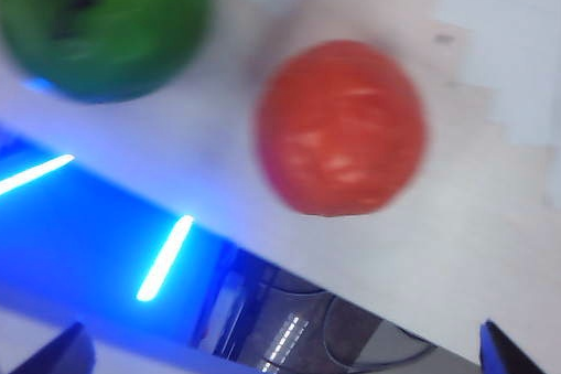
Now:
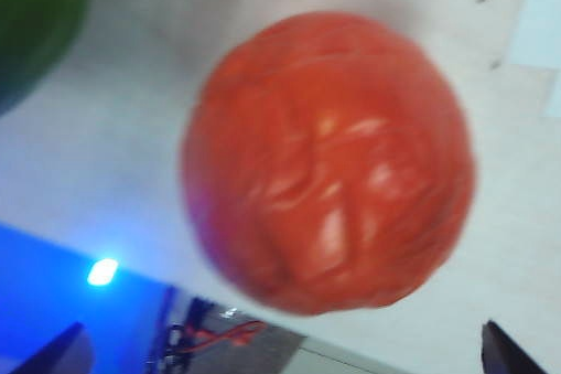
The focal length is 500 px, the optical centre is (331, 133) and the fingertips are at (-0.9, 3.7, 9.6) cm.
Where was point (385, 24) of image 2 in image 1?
[377, 50]
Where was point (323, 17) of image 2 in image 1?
[340, 41]
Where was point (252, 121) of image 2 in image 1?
[298, 90]
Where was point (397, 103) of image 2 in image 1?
[377, 81]
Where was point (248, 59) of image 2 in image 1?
[298, 61]
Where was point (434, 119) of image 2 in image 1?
[399, 91]
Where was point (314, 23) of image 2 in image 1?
[335, 44]
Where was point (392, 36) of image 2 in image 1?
[379, 53]
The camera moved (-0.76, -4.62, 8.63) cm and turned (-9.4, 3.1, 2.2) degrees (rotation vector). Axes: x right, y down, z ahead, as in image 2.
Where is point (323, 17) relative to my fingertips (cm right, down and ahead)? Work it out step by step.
In image 1: (340, 41)
Lens distortion: small
Without the rotation = (340, 41) rotated by (9.4, -3.1, -2.2) degrees = (307, -47)
Disparity in y = -47 - 17 = -64 px
Pixels from centre = -47 - 133 = -180 px
Depth = (focal length × move down - pixels from centre × move ahead) / disparity = (500 × (-4.62) - (-180) × 8.63) / (-64) = (-2310 - (-1553.4)) / (-64) = -756.6 / (-64) = 11.8 cm
Right of the camera = (x - centre x) × depth / focal length = (323 - 331) × 11.8 / 500 = -0.2 cm
Down from the camera = (y - centre y) × depth / focal length = (17 - 133) × 11.8 / 500 = -2.7 cm
Offset = (right, down, depth) - fingertips = (-0.2, -2.7, 11.8) - (-0.9, 3.7, 9.6) = (0.7, -6.4, 2.2) cm
Would the fingertips close on that exact spot? no
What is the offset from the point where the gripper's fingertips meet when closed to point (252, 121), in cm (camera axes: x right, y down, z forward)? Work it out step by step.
In image 1: (298, 90)
Lens distortion: small
Without the rotation = (298, 90) rotated by (9.4, -3.1, -2.2) degrees = (266, 7)
Disparity in y = 7 - 121 = -114 px
Pixels from centre = 7 - 133 = -126 px
Depth = (focal length × move down - pixels from centre × move ahead) / disparity = (500 × (-4.62) - (-126) × 8.63) / (-114) = (-2310 - (-1087.38)) / (-114) = -1222.62 / (-114) = 10.7 cm
Right of the camera = (x - centre x) × depth / focal length = (252 - 331) × 10.7 / 500 = -1.7 cm
Down from the camera = (y - centre y) × depth / focal length = (121 - 133) × 10.7 / 500 = -0.3 cm
Offset = (right, down, depth) - fingertips = (-1.7, -0.3, 10.7) - (-0.9, 3.7, 9.6) = (-0.8, -4.0, 1.1) cm
Would the fingertips close on that exact spot? no
